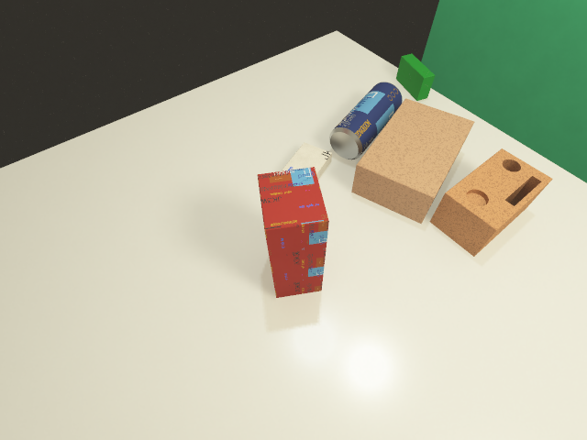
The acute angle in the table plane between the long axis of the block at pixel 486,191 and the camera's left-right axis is 38 deg.
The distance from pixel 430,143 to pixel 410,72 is 0.194 m.
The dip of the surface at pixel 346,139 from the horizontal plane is 89 deg.
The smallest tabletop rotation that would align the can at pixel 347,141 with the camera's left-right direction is 55 deg.
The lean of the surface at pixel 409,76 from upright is 0 deg.
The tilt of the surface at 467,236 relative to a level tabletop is 90 deg.
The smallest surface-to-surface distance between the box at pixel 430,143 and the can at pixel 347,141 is 0.009 m.
